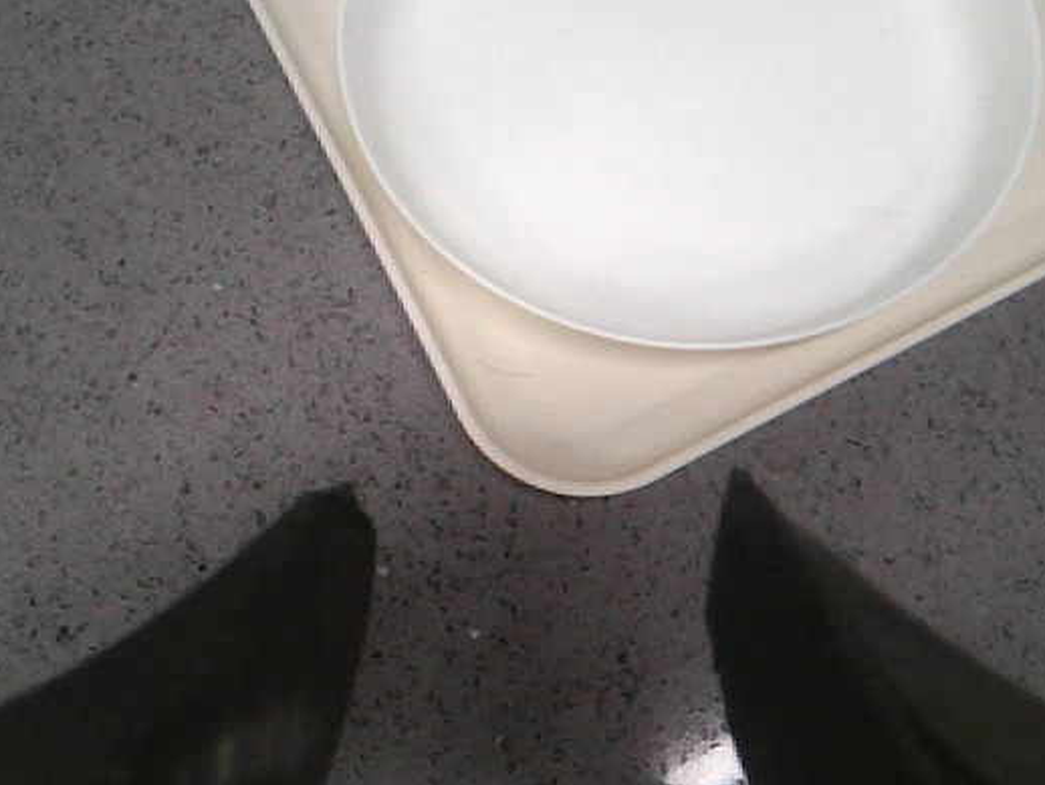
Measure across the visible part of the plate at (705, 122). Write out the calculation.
Physical span ≈ 17.6 cm
Edges: (354, 124), (1033, 124)
Apparent span = 1033 - 354 = 679 px
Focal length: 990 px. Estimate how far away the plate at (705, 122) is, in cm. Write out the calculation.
Depth = focal length * physical span / apparent span = 990 * 17.6 / 679 = 25.7 cm
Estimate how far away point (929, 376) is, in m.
0.249
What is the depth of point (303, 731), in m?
0.095
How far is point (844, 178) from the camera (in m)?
0.268
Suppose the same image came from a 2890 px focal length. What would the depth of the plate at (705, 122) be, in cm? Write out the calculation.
Depth = focal length * physical span / apparent span = 2890 * 17.6 / 679 = 74.9 cm
